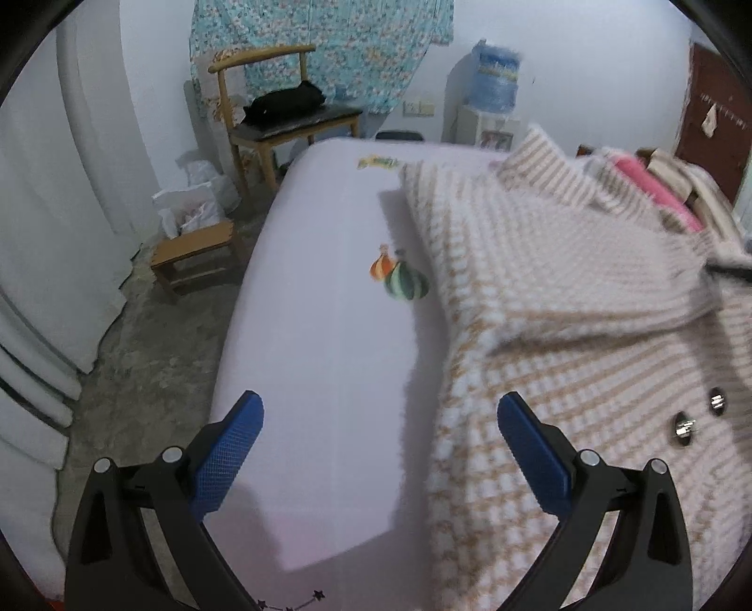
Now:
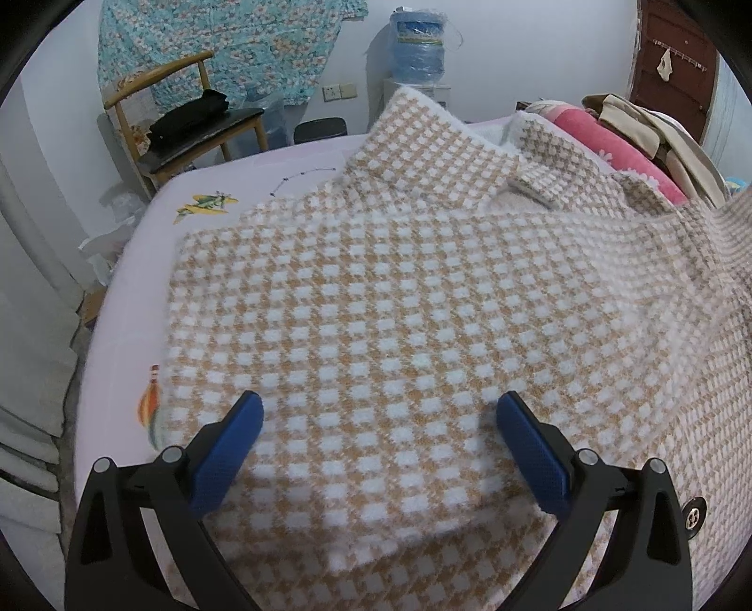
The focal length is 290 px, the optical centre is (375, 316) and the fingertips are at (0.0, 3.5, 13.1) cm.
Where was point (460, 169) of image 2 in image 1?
[566, 186]
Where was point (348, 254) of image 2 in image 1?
[522, 213]
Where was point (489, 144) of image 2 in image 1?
[579, 174]
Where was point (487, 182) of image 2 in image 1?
[580, 197]
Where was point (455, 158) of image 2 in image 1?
[563, 178]
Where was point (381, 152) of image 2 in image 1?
[525, 164]
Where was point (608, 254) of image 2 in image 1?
[652, 247]
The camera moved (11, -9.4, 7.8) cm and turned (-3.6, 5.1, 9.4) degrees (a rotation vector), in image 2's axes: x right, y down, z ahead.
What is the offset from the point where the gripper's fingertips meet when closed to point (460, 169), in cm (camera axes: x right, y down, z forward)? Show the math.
In image 1: (566, 186)
Lens distortion: too large to triangulate
Estimated depth ≈ 19.0 cm
Right of the camera ≈ 6.4 cm
Down from the camera ≈ -11.0 cm
From the fingertips = (right, down, depth) - fingertips = (6.4, -11.0, 19.0) - (0.0, 3.5, 13.1) = (6.4, -14.5, 5.9) cm
Would the fingertips close on that exact spot? no
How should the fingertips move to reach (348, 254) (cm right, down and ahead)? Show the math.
In image 1: (522, 213)
Lens distortion: too large to triangulate
Estimated depth ≈ 14.7 cm
Right of the camera = (x - centre x) · depth / focal length = (348 - 375) · 14.7 / 290 = -1.4 cm
Down from the camera = (y - centre y) · depth / focal length = (254 - 316) · 14.7 / 290 = -3.1 cm
From the fingertips = (right, down, depth) - fingertips = (-1.4, -3.1, 14.7) - (0.0, 3.5, 13.1) = (-1.4, -6.6, 1.6) cm
Would the fingertips close on that exact spot? no
